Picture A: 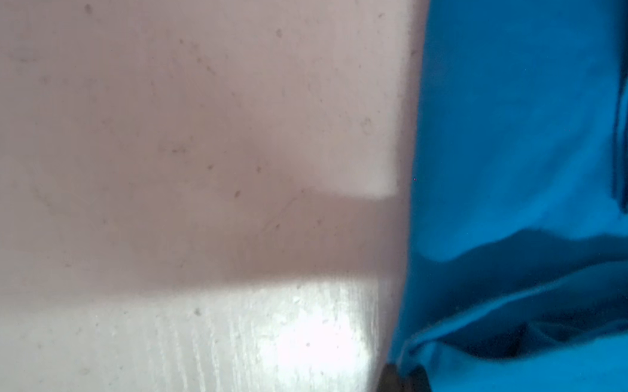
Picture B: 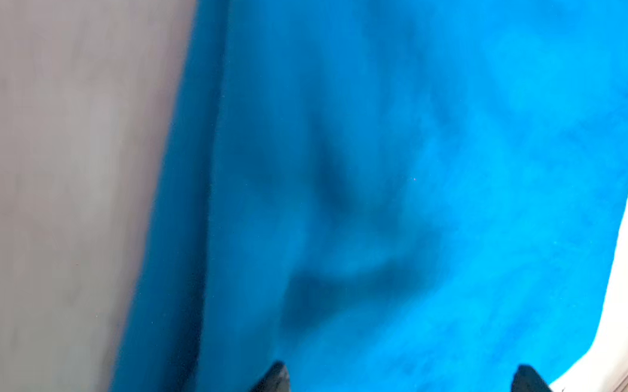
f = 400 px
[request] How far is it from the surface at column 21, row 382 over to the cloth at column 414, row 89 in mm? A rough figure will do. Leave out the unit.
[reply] 83
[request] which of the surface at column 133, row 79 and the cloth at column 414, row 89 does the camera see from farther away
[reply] cloth at column 414, row 89
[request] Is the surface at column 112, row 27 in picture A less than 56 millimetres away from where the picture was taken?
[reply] no
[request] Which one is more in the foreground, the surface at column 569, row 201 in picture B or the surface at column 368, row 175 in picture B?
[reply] surface at column 368, row 175 in picture B
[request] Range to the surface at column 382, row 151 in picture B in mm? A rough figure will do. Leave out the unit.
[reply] 92
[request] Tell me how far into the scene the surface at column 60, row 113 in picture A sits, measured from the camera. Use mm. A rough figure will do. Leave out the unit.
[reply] 103
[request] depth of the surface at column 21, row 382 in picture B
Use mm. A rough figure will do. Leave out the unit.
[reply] 75
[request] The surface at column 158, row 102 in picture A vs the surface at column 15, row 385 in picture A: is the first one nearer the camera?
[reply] yes
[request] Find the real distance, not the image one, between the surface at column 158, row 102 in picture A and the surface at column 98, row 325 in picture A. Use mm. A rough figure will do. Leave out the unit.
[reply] 56
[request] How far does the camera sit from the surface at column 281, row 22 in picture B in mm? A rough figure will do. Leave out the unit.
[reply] 72
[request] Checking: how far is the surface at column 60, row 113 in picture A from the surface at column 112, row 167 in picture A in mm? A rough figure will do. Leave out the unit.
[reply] 15
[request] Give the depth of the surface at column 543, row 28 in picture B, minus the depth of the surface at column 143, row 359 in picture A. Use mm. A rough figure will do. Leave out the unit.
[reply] -23
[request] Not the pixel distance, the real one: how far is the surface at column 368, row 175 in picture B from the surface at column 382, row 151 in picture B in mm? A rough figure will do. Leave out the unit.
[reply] 6
